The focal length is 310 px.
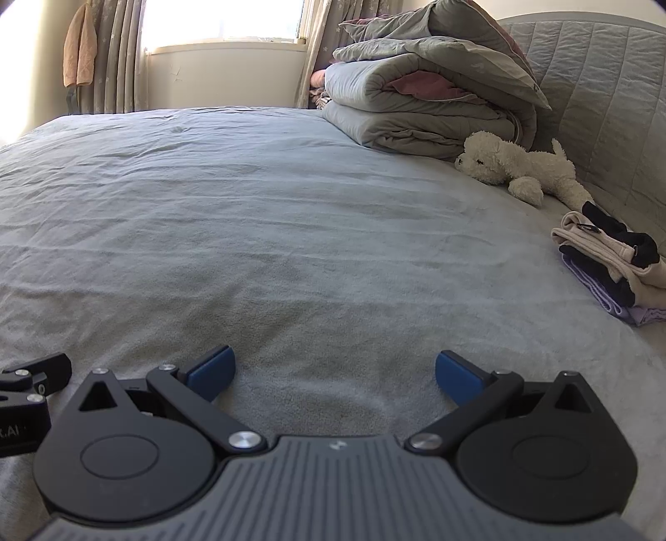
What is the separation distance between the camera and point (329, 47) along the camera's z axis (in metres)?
1.849

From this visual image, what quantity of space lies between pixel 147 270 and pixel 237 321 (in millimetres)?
83

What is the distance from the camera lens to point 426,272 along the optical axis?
237mm

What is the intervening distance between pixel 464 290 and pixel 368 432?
0.145 m

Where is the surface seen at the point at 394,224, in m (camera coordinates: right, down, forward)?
(0.061, -0.053, 0.312)

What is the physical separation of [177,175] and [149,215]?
0.420ft

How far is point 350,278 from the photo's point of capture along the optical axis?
215 mm

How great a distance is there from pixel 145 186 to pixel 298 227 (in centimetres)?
21.4

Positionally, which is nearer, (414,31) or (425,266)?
(425,266)

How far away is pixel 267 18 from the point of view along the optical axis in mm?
1815

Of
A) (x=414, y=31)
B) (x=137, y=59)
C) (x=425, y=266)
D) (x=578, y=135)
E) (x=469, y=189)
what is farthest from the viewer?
(x=137, y=59)

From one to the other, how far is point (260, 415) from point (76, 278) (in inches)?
6.62

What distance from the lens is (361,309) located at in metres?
0.186

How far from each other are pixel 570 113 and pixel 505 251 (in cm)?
68.0

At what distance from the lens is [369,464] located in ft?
0.165

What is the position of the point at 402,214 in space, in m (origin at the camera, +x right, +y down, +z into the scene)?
(0.075, -0.069, 0.338)

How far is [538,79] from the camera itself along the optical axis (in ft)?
2.228

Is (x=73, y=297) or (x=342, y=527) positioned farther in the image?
(x=73, y=297)

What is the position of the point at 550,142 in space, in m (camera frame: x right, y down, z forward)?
(0.607, -0.379, 0.660)

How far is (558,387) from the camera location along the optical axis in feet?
0.224

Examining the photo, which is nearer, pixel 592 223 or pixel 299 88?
pixel 592 223

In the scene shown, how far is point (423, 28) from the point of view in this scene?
590 millimetres

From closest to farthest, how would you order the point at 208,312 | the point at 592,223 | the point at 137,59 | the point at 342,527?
the point at 342,527
the point at 208,312
the point at 592,223
the point at 137,59
